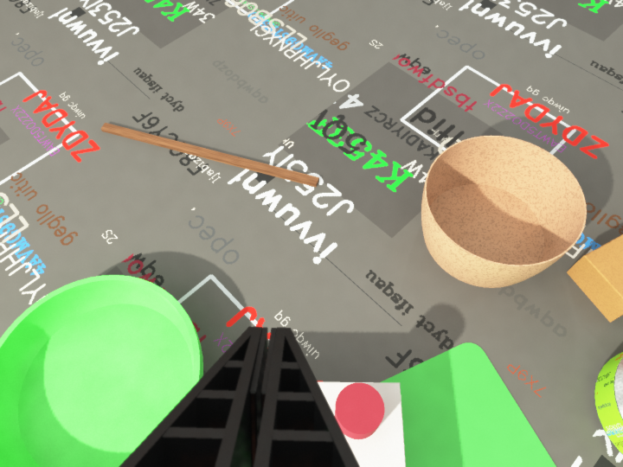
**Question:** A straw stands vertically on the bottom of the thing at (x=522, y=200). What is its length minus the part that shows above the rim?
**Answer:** 5.4 centimeters

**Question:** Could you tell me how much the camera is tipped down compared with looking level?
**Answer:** 61 deg

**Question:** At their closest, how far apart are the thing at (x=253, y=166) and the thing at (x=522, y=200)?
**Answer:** 9.6 centimeters

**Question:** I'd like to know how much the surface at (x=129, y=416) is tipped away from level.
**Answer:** 0 deg

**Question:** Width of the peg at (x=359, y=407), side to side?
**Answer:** 2.7 centimeters

